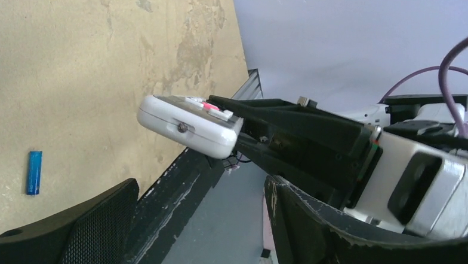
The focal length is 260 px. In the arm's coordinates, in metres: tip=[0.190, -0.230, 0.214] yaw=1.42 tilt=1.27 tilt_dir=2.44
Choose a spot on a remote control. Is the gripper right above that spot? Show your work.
Remote control: at (203, 126)
Spot straight below the gripper: (32, 172)
Offset right in the picture ~ -0.023 m (measured in the arm's xy plane; from this camera angle, the point appears right of the landing spot)
Offset up in the picture ~ 0.027 m
Picture right, in the arm's axes = (cos(yaw), sin(yaw)) = (cos(1.42), sin(1.42)) = (0.150, 0.989)
Picture up, in the arm's axes = (-sin(yaw), cos(yaw)) = (-0.989, 0.150)
Move = offset right * picture right + offset up * picture up = -0.023 * (0.150, 0.989) + 0.027 * (-0.989, 0.150) = (-0.030, -0.019) m
Target = tip + move = (0.190, -0.230) + (-0.030, -0.019) = (0.160, -0.249) m
Distance to move = sqrt((-0.030)**2 + (-0.019)**2) = 0.036 m
Lined up (within 0.02 m)? 0.036 >= 0.02, so no
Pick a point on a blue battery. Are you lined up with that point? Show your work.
Blue battery: at (36, 154)
Spot straight below the gripper: (32, 172)
Offset right in the picture ~ 0.001 m
Offset up in the picture ~ 0.017 m
Picture right, in the arm's axes = (cos(yaw), sin(yaw)) = (cos(1.42), sin(1.42)) = (0.150, 0.989)
Picture up, in the arm's axes = (-sin(yaw), cos(yaw)) = (-0.989, 0.150)
Move = offset right * picture right + offset up * picture up = 0.001 * (0.150, 0.989) + 0.017 * (-0.989, 0.150) = (-0.017, 0.004) m
Target = tip + move = (0.190, -0.230) + (-0.017, 0.004) = (0.173, -0.226) m
Distance to move = sqrt((-0.017)**2 + 0.004**2) = 0.017 m
Lined up (within 0.02 m)? 0.017 < 0.02, so yes
